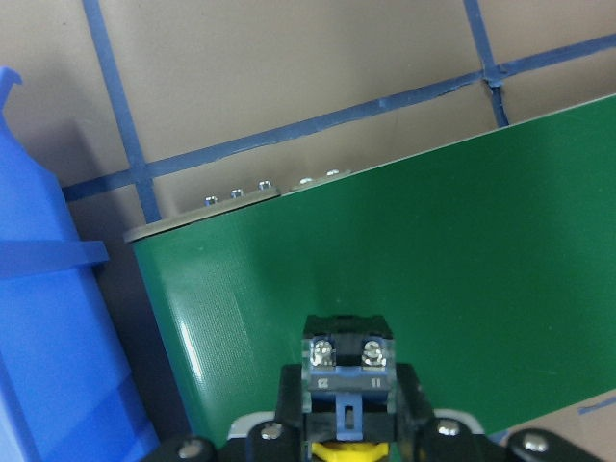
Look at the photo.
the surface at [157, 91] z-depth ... 29 cm
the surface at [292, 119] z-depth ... 30 cm
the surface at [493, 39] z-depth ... 31 cm
